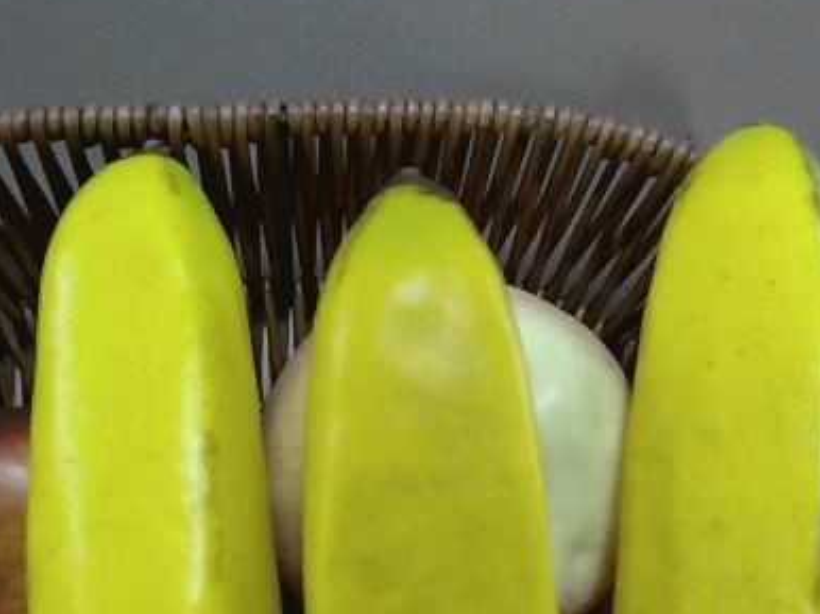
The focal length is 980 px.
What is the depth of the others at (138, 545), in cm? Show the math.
Physical span ≈ 4.0 cm
Endpoints: (28, 556), (271, 533)
Apparent span = √((271 − 28)² + (556 − 533)²) = 244 px
Depth = focal length × physical span ÷ apparent span = 980 × 4.0 ÷ 244 = 16.1 cm
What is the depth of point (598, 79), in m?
0.253
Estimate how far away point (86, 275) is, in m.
0.173
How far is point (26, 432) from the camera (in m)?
0.195
